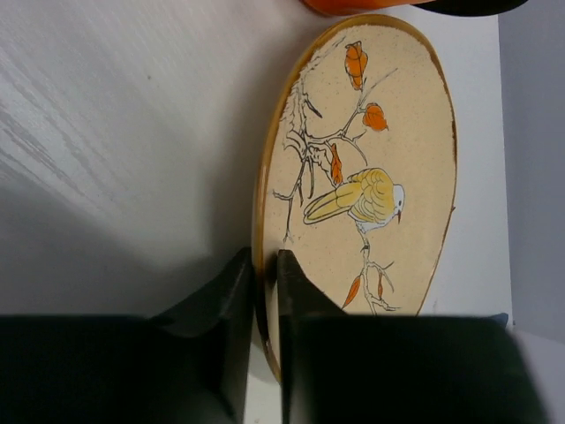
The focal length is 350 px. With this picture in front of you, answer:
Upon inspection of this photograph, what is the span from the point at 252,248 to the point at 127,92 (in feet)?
0.223

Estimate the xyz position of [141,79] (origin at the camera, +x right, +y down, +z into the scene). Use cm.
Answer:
(-4.2, -4.3, 10.6)

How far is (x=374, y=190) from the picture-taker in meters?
0.201

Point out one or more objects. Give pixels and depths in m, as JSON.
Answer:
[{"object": "plate", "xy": [371, 159], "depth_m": 0.194}]

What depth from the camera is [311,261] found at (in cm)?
17.2

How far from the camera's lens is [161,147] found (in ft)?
0.373

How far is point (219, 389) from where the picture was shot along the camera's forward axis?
0.064m

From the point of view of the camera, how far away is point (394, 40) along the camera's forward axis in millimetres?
181

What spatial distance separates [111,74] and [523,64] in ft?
1.586

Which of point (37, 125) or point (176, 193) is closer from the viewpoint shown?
point (37, 125)

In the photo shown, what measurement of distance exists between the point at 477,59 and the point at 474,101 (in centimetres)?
3.9

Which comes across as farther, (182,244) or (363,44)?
(363,44)

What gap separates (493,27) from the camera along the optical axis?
35.3 centimetres

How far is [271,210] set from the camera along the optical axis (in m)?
0.146

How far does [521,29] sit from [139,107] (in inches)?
17.94

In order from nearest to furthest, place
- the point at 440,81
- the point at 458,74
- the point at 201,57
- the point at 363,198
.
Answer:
the point at 201,57 < the point at 363,198 < the point at 440,81 < the point at 458,74

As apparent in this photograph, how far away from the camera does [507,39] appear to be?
15.70 inches

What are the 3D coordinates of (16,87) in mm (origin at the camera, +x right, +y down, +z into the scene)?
(-65, -32, 84)
